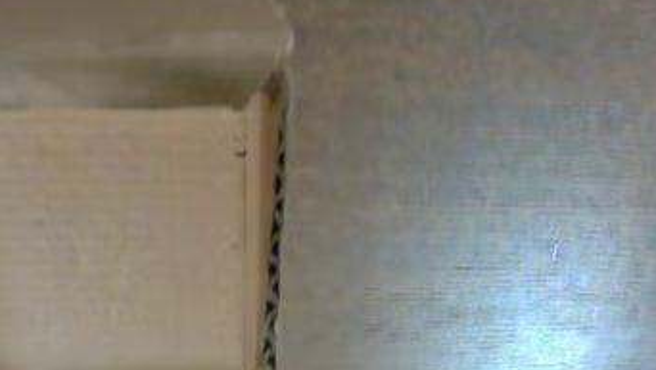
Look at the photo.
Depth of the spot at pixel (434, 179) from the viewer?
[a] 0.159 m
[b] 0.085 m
a

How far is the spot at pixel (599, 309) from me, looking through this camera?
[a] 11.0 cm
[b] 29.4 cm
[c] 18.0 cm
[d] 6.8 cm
c

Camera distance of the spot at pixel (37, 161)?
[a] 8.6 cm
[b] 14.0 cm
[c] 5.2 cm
b

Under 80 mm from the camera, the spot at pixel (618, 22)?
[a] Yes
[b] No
b

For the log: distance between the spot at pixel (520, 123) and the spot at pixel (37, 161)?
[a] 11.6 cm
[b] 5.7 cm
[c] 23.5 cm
a

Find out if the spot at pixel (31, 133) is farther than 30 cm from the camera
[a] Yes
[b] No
b

